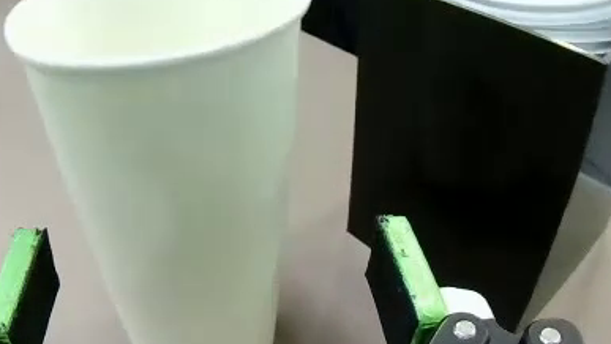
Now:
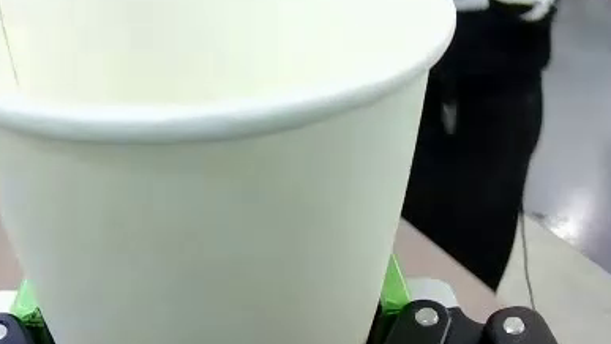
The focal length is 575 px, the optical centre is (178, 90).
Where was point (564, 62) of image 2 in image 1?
hidden
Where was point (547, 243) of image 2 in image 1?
hidden
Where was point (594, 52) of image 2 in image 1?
out of view
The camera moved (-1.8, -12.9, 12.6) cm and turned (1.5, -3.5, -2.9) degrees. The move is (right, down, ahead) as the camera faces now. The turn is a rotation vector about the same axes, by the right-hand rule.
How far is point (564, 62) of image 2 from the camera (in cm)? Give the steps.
Match in image 1: hidden, so can't triangulate
Depth by eye ≈ 236.9 cm
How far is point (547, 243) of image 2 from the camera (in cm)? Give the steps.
Match in image 1: hidden, so can't triangulate
Depth by eye ≈ 140.8 cm
